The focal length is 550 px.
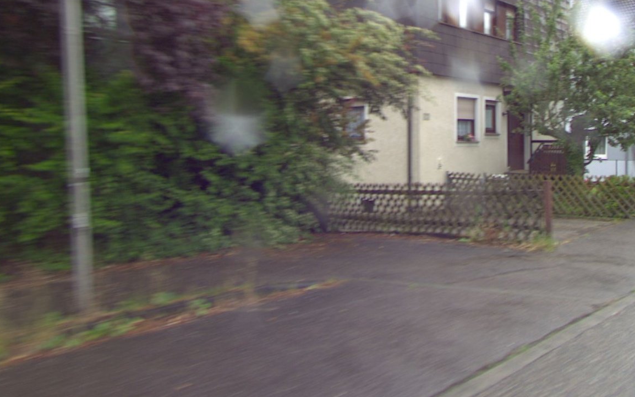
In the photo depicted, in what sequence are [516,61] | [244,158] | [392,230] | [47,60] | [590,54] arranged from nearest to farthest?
[47,60] < [244,158] < [392,230] < [590,54] < [516,61]

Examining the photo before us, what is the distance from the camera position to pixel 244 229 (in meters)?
7.61

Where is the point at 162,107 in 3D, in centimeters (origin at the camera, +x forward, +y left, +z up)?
(575, 158, 91)

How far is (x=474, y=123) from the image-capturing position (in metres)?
15.0

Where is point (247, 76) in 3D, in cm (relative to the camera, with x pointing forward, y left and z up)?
(800, 101, 172)

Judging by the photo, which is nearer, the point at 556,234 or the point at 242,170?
the point at 242,170

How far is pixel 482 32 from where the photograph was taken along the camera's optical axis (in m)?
14.5

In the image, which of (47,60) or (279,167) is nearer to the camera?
(47,60)

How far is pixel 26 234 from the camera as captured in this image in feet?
19.0

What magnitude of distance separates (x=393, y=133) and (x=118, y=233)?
8.69 metres

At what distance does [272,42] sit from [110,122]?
272cm

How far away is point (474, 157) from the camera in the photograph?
14.9 m

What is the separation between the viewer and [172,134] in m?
6.46

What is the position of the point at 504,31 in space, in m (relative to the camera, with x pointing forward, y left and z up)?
(13.55, -4.87, 4.17)

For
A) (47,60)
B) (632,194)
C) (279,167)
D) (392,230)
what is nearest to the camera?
(47,60)

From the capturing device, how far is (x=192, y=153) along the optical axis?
7.46 m

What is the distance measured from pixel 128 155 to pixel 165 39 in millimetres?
1309

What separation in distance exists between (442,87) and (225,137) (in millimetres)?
7922

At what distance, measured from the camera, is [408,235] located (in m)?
9.21

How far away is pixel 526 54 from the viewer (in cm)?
1609

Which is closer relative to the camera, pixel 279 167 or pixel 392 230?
pixel 279 167

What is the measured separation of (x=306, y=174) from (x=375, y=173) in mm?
6367

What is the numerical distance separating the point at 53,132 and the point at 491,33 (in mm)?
12427
